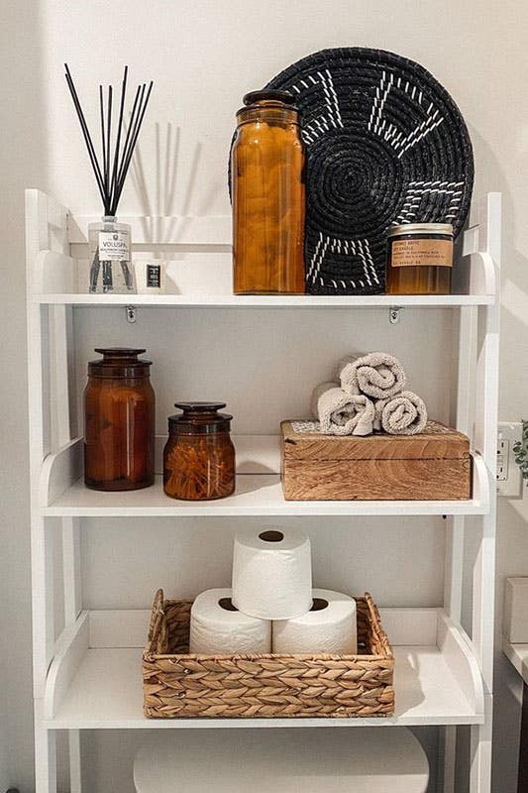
what is distance of the reed diffuser to the camera
Somewhere near 5.9 ft.
From the camera's point of view, which is nearer: the spot at pixel (434, 578) or the tall amber glass jar at (266, 195)?
Closer: the tall amber glass jar at (266, 195)
Need depth of the black reed diffuser stick at (120, 153) from the camera.
6.2 ft from the camera.
Calculate the distance from the woven seagrass tray at (264, 675) to the reed diffuser at (112, 184).
That's roughly 2.3 ft.
Give the depth of the wooden box lid at (371, 445) relative to the camera.
Estimated at 5.6 ft.
how far between the black reed diffuser stick at (120, 153) and the black woven wall basket at (373, 160)
About 1.2 ft.
What's the camera depth reading for the spot at pixel (300, 613)?
Approximately 5.7 ft.
